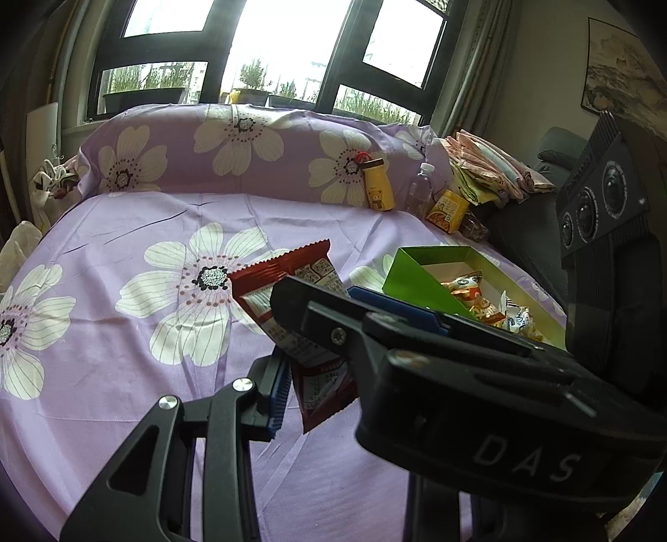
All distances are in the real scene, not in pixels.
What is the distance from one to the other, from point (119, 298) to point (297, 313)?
261mm

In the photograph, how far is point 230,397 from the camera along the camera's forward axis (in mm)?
71

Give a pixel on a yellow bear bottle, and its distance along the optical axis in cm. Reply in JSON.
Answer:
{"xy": [377, 186], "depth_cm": 63.8}

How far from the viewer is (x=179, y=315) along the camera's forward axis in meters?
0.234

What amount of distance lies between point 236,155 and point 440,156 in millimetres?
585

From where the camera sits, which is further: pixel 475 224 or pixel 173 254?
pixel 475 224

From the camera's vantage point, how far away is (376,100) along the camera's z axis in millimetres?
1200

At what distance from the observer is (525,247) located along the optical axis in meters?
0.710

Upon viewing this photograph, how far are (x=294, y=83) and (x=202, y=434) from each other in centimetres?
144.5

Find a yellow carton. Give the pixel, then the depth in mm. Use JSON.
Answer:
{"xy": [448, 211], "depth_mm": 680}

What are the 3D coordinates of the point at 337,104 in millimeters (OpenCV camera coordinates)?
(18, -894, 1140)

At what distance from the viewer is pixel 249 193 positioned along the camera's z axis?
52.3cm

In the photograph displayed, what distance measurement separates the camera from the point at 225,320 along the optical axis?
24.8 cm

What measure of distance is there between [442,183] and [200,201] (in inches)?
26.12

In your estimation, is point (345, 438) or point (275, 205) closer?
point (345, 438)

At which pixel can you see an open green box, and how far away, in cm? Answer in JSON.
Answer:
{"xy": [411, 277], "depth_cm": 31.6}

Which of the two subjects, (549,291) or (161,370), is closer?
(161,370)

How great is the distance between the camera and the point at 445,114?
3.944 feet

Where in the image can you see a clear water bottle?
(419, 190)

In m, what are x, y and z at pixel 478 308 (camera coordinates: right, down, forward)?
(0.173, 0.042, 0.271)

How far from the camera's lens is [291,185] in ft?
1.930

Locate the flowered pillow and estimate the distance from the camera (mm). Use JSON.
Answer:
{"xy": [234, 146], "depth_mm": 509}
